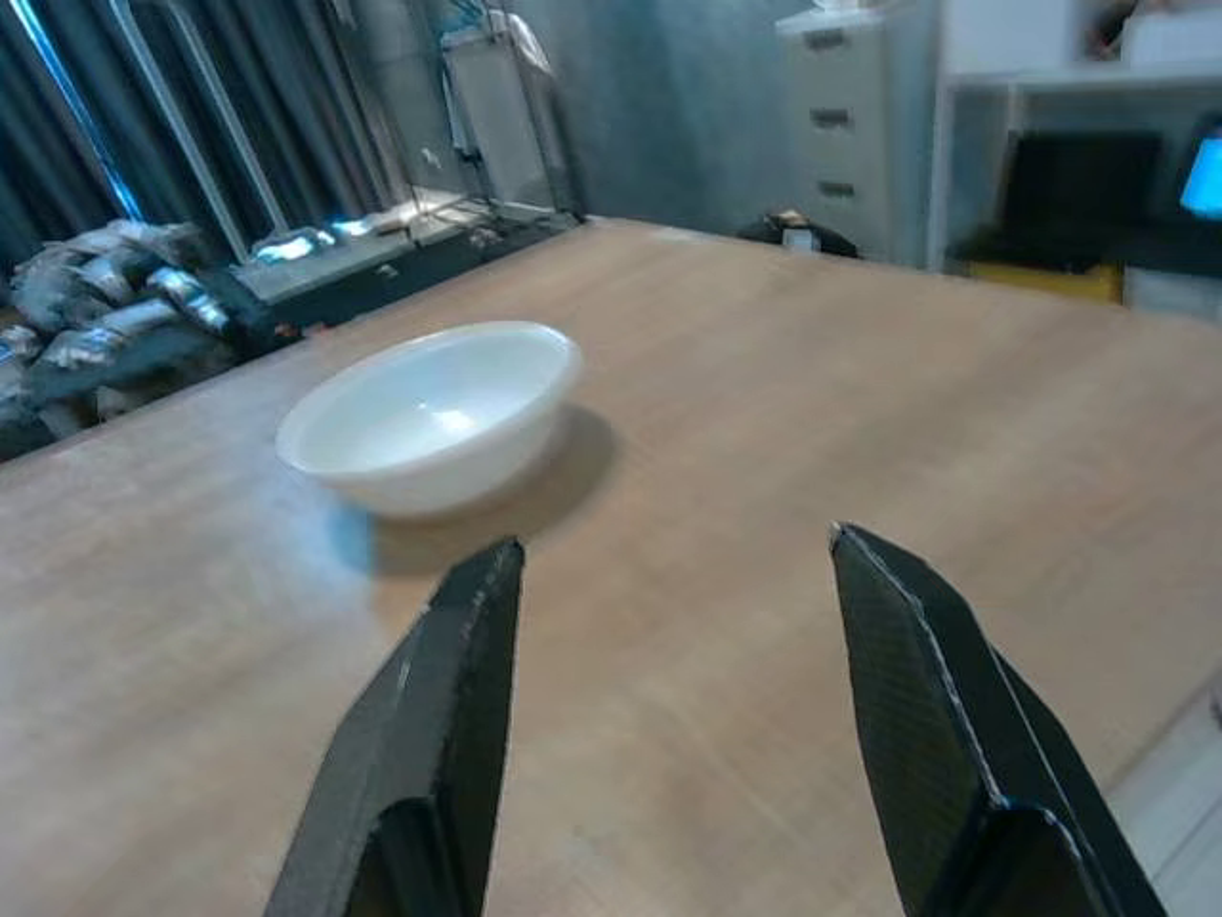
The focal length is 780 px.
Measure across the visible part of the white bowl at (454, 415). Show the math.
Physical span ≈ 13.4 cm
Endpoints: (305, 473), (579, 368)
Span in pixels = sqrt((579 - 305)^2 + (473 - 368)^2) = 293 px
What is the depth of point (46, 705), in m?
0.313
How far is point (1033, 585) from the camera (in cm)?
24.2
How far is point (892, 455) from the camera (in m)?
0.317
